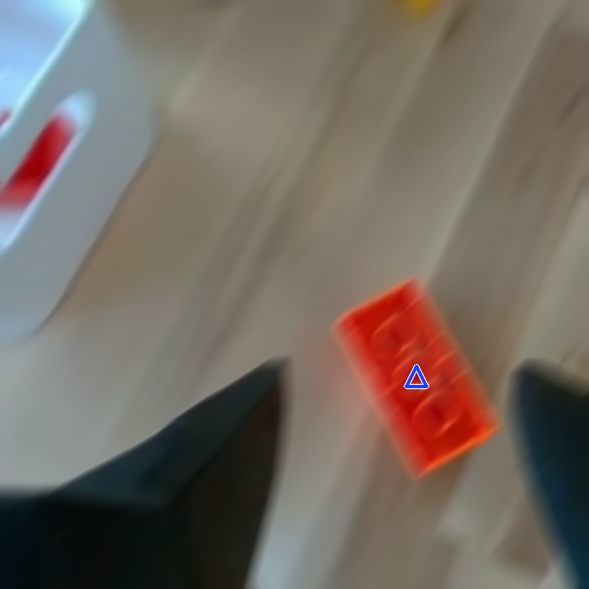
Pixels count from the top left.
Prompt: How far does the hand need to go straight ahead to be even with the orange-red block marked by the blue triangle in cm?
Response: Approx. 7.6 centimetres

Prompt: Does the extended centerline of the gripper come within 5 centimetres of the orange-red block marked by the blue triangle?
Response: Yes

